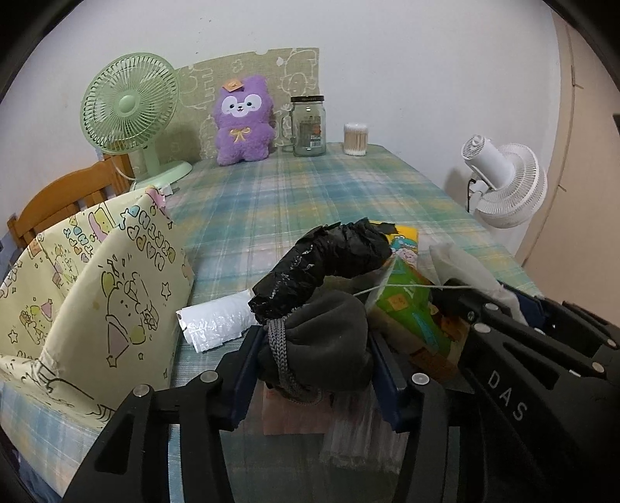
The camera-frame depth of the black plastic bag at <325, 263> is 14.5 cm.
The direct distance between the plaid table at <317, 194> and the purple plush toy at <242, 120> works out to 28.0 cm.
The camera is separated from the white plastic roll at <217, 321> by 15.3 cm.
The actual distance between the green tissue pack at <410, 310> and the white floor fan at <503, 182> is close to 64.9 cm.
